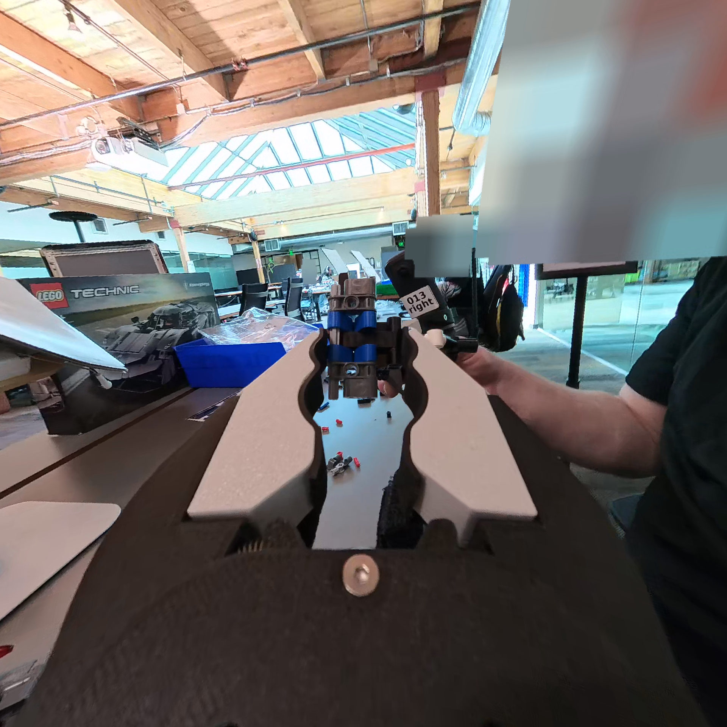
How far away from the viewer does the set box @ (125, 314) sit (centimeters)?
Approximately 59.3 centimeters
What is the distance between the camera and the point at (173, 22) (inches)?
Approximately 115.4 inches
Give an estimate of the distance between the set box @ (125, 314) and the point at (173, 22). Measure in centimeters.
Approximately 417.7 centimeters
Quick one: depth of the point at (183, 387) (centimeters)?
Approximately 72.3 centimeters
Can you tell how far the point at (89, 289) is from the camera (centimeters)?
Approximately 53.7 centimeters
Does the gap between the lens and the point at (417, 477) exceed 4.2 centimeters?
Yes
